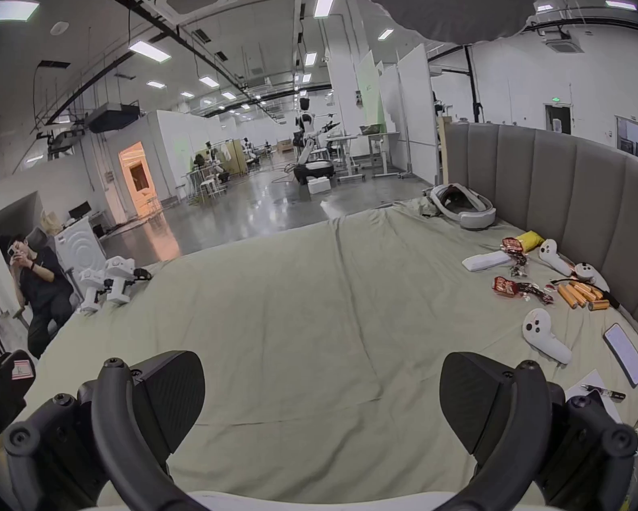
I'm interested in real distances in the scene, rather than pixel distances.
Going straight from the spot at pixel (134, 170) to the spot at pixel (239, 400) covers 8.03 m.
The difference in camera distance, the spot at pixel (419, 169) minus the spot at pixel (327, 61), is -1.62 m.
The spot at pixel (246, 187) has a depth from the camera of 5.10 m.
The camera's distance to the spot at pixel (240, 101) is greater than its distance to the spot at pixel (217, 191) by 0.89 m.
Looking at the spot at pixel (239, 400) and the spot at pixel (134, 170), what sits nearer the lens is the spot at pixel (239, 400).
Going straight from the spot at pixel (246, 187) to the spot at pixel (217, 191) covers 0.72 m.
